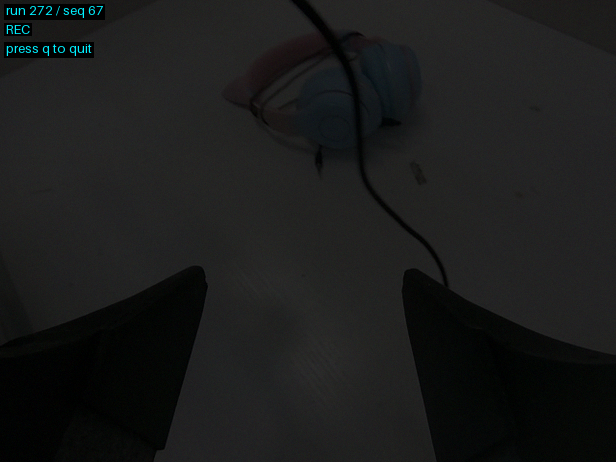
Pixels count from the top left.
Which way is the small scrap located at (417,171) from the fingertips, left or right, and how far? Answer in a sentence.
The TCP must translate sideways to align with the small scrap located at (417,171), by 11.0 cm right.
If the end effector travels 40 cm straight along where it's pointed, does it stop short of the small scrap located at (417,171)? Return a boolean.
false
